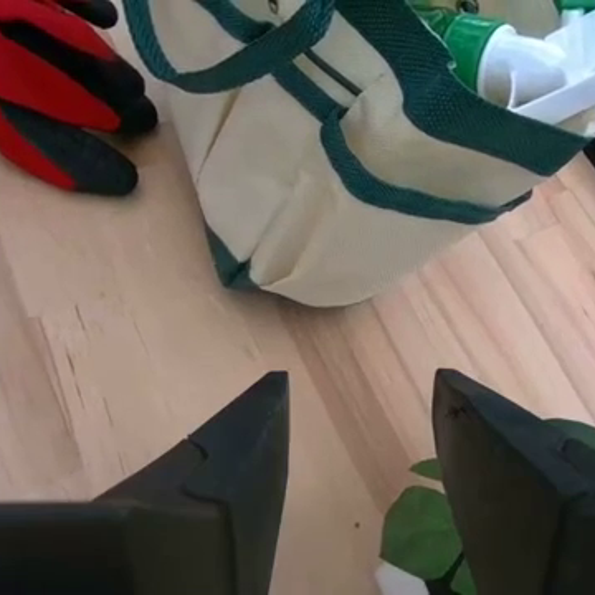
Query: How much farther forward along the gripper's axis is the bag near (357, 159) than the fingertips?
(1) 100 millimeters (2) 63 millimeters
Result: (1) 100 millimeters
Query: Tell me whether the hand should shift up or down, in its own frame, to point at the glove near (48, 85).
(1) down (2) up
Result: (2) up
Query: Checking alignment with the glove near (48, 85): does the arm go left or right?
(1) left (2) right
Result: (1) left
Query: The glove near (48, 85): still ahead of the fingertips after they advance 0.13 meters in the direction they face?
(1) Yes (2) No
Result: (1) Yes
